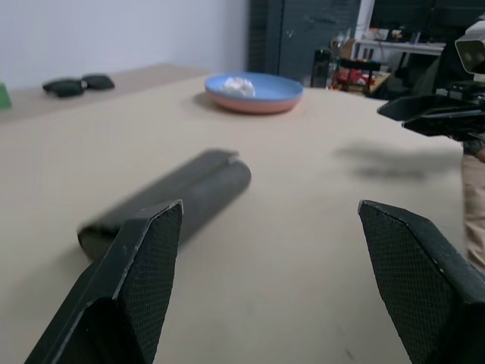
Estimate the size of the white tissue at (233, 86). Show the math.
Real size ≈ 5.6 cm
Edge pixels: (222, 85), (254, 88)
Apparent size = √((254 - 222)² + (88 - 85)²) = 32 px
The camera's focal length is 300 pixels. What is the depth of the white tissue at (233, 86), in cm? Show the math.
Distance = focal length × real size / apparent size = 300 × 5.6 / 32 = 52.5 cm
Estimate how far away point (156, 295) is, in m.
0.07
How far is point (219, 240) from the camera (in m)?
0.24
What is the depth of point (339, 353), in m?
0.16
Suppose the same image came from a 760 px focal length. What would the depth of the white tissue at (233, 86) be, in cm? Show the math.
Distance = focal length × real size / apparent size = 760 × 5.6 / 32 = 133.0 cm
